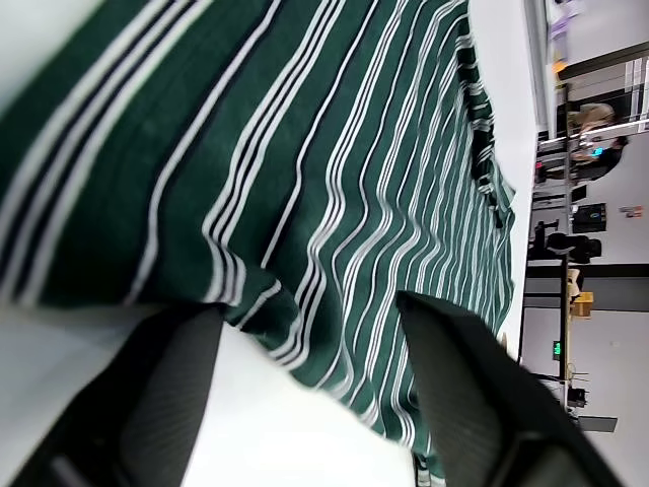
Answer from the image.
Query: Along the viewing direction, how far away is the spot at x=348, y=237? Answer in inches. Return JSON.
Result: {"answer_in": 5.7}
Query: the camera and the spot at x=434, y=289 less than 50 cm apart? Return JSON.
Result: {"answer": true}
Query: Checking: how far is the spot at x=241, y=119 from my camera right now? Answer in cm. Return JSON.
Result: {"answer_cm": 10.3}
